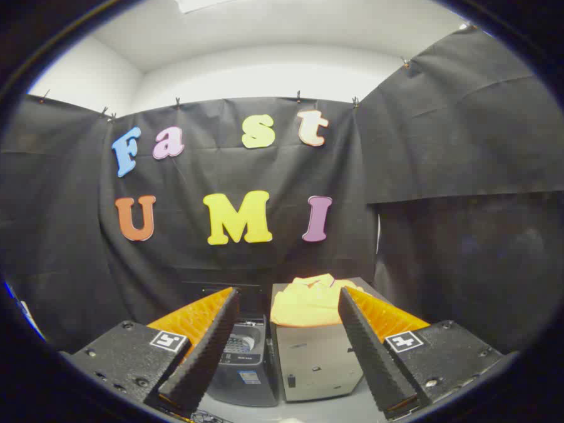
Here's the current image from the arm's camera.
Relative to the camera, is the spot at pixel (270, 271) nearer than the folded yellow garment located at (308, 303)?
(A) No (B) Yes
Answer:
A
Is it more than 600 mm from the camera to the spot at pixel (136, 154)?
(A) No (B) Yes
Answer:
B
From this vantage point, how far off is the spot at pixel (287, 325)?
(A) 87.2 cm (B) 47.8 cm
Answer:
B
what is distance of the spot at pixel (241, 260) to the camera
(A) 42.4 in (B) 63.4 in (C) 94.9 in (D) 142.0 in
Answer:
A
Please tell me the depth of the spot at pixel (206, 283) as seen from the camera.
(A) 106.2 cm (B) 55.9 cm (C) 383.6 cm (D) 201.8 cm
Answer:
A
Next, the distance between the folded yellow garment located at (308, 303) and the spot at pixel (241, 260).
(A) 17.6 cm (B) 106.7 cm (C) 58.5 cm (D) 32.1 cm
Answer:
C
